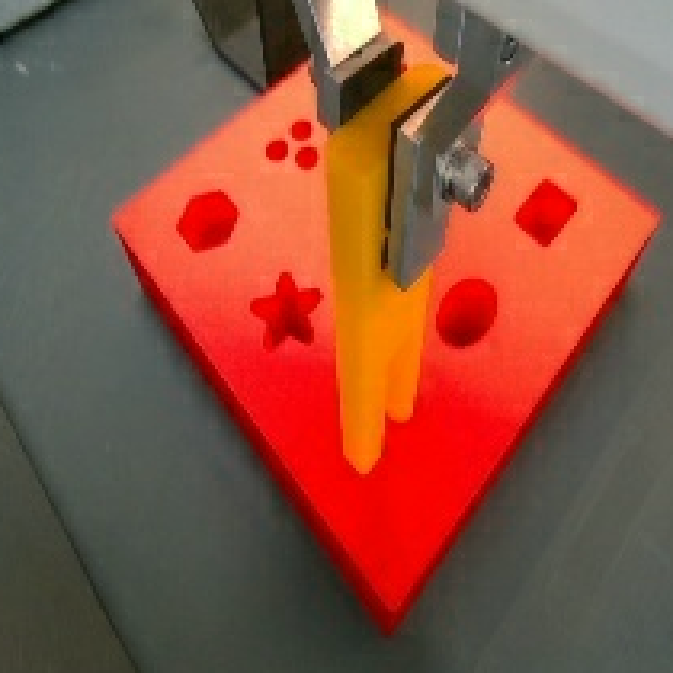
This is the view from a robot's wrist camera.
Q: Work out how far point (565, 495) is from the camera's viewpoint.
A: 26.9 cm
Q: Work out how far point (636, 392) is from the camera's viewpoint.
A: 29.1 cm
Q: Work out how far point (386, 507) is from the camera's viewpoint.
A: 22.2 cm
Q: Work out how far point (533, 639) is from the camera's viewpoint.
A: 24.1 cm
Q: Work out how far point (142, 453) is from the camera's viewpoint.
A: 29.0 cm
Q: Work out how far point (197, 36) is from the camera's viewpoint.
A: 45.3 cm
